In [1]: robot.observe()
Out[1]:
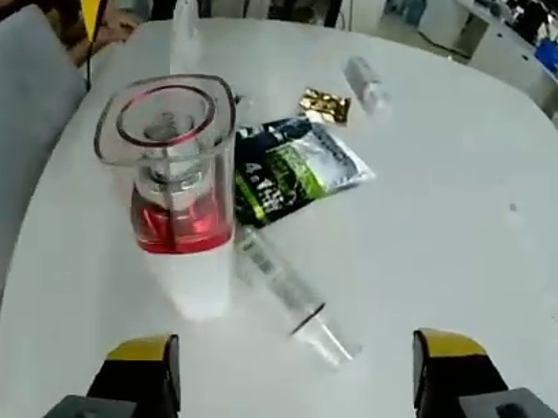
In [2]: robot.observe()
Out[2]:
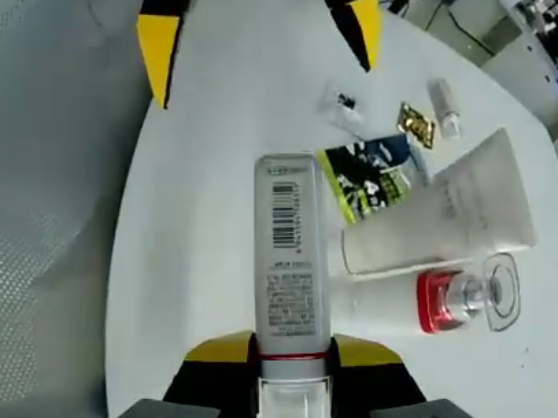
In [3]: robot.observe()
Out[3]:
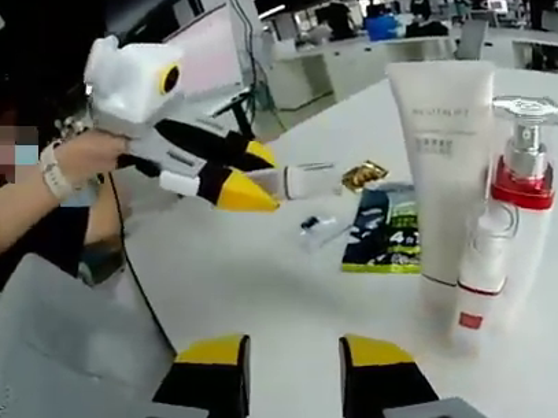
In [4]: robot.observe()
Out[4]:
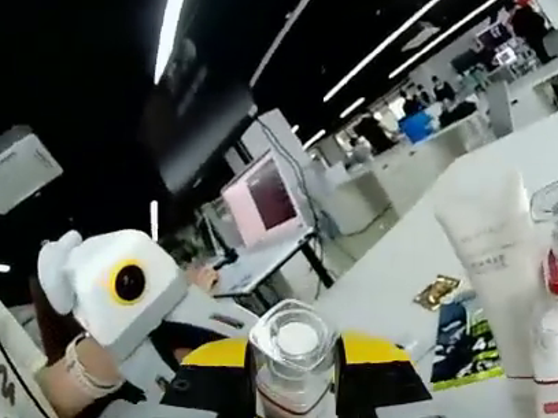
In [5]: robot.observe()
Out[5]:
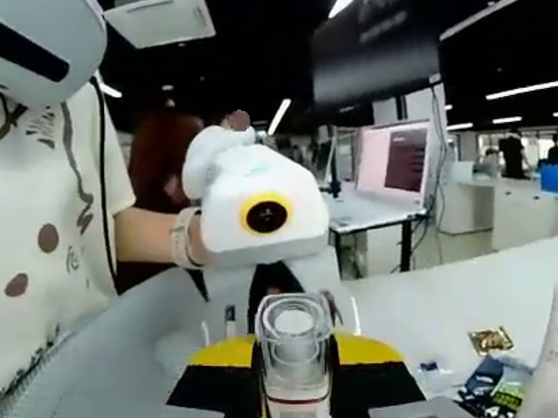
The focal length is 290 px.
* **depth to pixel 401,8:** 0.547 meters.
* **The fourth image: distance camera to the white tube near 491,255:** 0.131 meters.
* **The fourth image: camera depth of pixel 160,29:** 1.793 meters.
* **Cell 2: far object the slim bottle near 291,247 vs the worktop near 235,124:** The worktop.
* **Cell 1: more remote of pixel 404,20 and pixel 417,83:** Pixel 404,20.
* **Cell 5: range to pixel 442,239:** 3.114 meters.
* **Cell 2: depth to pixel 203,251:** 0.232 meters.
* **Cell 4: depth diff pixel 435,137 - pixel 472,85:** -1.248 meters.
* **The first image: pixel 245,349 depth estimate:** 0.188 meters.
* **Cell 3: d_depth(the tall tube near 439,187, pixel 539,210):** 0.048 meters.
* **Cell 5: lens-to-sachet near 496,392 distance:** 0.211 meters.
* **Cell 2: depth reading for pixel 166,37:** 0.113 meters.
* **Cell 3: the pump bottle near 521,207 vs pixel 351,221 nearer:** The pump bottle near 521,207.
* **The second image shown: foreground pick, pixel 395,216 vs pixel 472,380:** Pixel 395,216.
